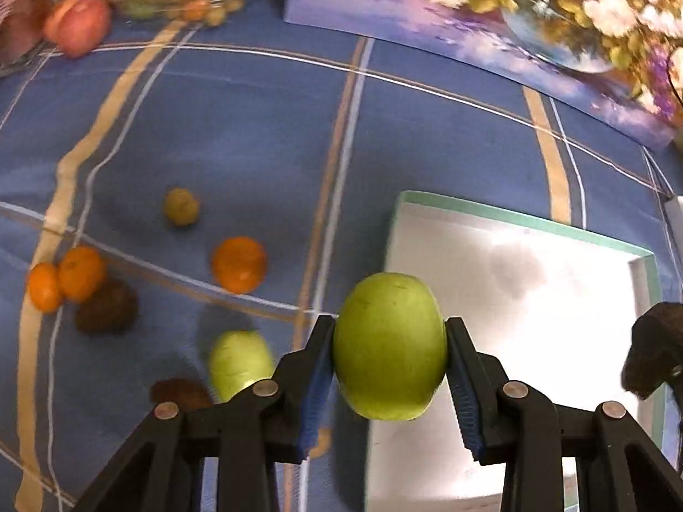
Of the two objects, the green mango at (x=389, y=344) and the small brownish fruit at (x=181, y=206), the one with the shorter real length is the small brownish fruit.
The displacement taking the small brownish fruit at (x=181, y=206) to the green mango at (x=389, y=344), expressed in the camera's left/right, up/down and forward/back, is 5.4 inches to the right, 2.0 inches down and 3.9 inches back.
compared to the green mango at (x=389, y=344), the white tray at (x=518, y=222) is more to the right in this shot.
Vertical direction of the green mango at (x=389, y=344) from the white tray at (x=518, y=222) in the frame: down
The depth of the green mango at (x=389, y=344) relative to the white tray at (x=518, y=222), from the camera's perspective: closer.
